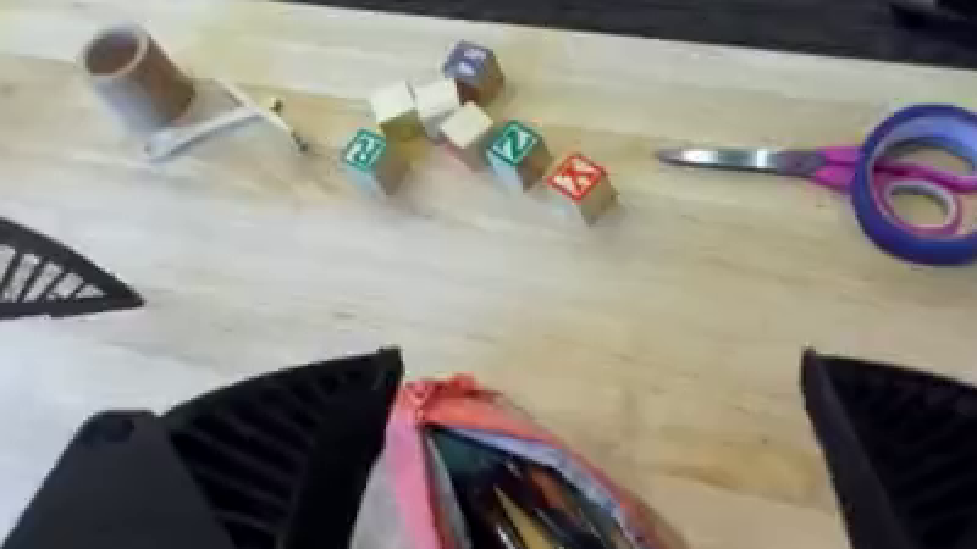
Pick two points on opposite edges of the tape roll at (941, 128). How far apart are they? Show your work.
Actual size ≈ 9.8 cm
Edge pixels: (919, 263), (957, 109)
Size in pixels = sqrt((957 - 919)^2 + (263 - 109)^2) = 159 px
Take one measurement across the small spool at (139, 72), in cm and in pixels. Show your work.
Actual size ≈ 5.5 cm
Edge pixels: (108, 103), (161, 53)
Size in pixels = sqrt((161 - 108)^2 + (103 - 53)^2) = 73 px
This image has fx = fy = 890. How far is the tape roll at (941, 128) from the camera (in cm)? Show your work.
Distance from the camera = focal length * actual size / size in pixels = 890 * 9.8 / 159 = 54.9 cm
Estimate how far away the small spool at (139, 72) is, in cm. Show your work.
Distance from the camera = focal length * actual size / size in pixels = 890 * 5.5 / 73 = 67.1 cm
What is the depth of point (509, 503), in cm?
48.2
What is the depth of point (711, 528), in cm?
49.2
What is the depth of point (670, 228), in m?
0.584
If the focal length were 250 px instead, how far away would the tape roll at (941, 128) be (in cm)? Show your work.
Distance from the camera = focal length * actual size / size in pixels = 250 * 9.8 / 159 = 15.4 cm
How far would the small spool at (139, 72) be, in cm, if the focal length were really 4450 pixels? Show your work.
Distance from the camera = focal length * actual size / size in pixels = 4450 * 5.5 / 73 = 335.3 cm
